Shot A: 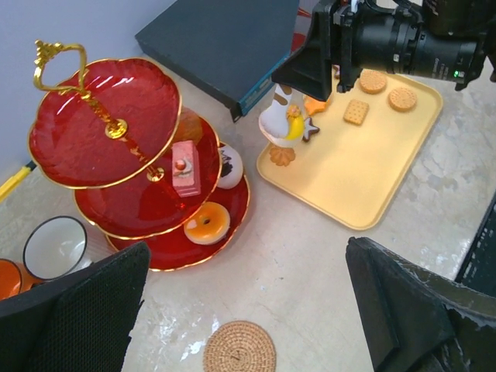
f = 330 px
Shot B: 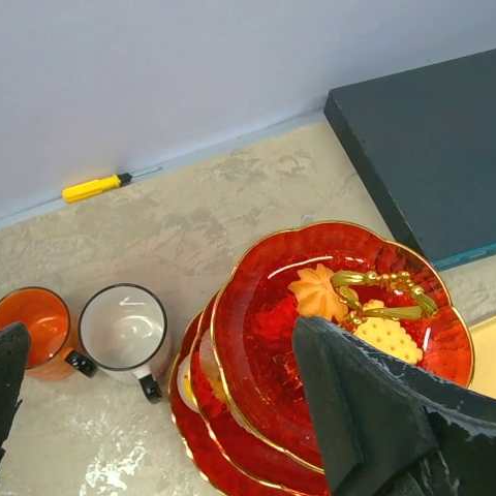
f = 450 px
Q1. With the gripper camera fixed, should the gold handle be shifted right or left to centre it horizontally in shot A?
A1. Right

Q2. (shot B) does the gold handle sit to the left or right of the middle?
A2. Right

